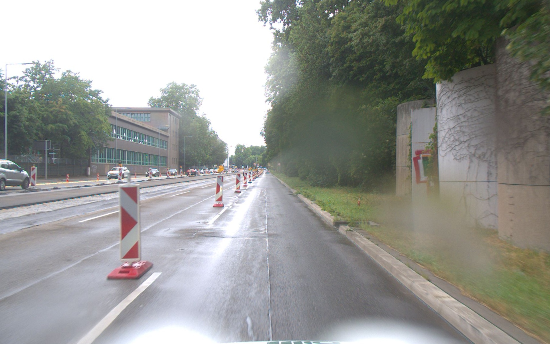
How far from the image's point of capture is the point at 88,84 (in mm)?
64952

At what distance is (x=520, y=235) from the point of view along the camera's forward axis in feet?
30.2

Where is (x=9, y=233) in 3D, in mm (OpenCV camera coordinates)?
(-5993, 1351, 10273)

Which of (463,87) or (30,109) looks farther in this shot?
(30,109)

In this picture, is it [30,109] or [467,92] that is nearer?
[467,92]

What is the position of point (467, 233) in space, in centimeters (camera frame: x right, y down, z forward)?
(451, 148, 1114)

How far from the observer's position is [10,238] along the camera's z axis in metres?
9.56

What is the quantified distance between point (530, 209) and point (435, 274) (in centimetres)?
367

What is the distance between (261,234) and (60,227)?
4984 millimetres

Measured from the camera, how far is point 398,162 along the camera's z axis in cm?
2383

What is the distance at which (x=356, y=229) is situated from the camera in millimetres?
11312

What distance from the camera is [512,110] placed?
9425mm

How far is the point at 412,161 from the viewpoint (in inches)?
845

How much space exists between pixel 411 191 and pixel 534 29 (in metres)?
16.5

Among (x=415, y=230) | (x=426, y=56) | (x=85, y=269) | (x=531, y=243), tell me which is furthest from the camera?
(x=426, y=56)

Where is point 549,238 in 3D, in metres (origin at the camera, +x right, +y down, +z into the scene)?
(4.93, 1.20, 8.45)

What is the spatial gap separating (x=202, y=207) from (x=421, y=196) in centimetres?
988

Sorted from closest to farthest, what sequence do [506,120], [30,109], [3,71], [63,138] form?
[506,120] < [3,71] < [30,109] < [63,138]

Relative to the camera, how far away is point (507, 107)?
959 centimetres

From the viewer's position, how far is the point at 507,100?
959 cm

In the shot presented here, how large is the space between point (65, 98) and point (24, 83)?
211 inches

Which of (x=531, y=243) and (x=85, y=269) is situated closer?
(x=85, y=269)

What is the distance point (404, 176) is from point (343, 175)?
398 inches
